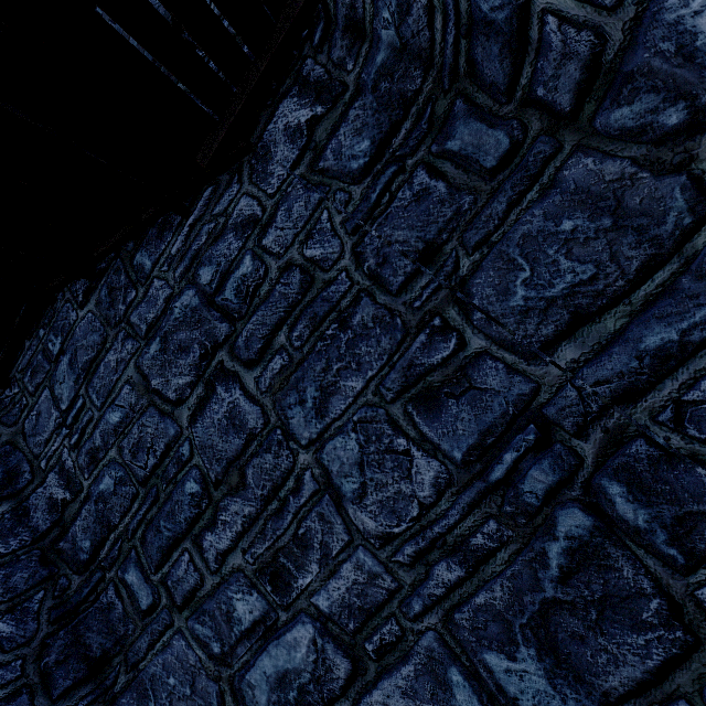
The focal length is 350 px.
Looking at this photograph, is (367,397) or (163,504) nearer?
(367,397)

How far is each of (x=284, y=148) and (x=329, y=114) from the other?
0.47m

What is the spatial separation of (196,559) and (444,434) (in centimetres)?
242

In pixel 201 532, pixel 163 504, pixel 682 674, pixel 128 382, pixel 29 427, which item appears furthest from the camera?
pixel 29 427

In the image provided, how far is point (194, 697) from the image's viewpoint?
115 inches

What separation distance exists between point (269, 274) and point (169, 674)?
3.56 m

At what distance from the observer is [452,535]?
221 cm

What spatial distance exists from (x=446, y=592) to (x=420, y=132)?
3.10 metres

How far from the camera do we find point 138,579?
130 inches

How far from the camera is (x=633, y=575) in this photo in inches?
72.2

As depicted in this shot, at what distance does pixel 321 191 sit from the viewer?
2.85 m

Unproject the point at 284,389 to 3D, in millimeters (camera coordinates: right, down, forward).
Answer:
(-552, 296, 2826)

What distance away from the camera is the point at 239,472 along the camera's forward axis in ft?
9.62

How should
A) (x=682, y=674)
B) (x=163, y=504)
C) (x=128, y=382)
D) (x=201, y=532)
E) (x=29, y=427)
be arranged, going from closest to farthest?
1. (x=682, y=674)
2. (x=201, y=532)
3. (x=163, y=504)
4. (x=128, y=382)
5. (x=29, y=427)

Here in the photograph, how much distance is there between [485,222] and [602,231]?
65 cm

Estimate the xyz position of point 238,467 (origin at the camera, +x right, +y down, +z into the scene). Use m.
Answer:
(-0.95, 0.95, 2.94)

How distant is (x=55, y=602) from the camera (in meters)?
3.52

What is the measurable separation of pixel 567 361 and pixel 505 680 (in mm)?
1866

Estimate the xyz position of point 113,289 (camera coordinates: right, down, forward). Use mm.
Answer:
(-2621, -693, 3855)

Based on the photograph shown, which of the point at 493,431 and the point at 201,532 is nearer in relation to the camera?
the point at 493,431

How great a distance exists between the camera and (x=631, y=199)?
1946 mm

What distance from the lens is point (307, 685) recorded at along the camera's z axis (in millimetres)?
2521
